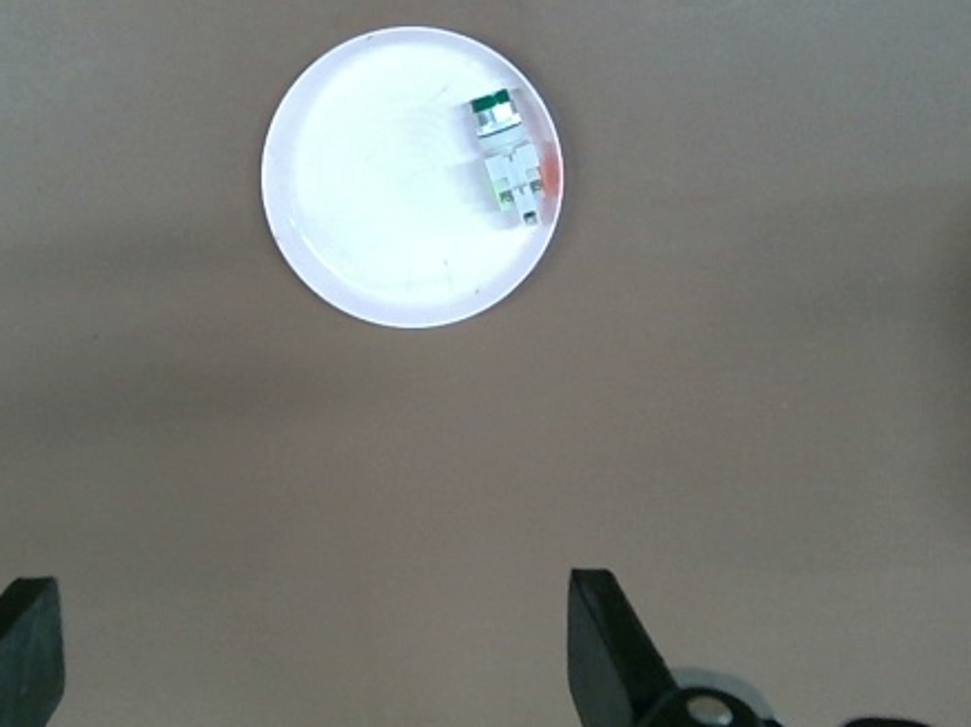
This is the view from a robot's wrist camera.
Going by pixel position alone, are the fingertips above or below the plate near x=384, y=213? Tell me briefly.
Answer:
The fingertips appear below the plate near x=384, y=213 in the picture.
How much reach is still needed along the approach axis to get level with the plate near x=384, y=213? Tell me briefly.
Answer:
Approx. 384 millimetres.
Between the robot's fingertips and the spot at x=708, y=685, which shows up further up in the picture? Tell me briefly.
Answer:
The robot's fingertips are further up in the picture.
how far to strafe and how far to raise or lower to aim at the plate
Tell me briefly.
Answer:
Correction is 16 millimetres right and 62 millimetres up.
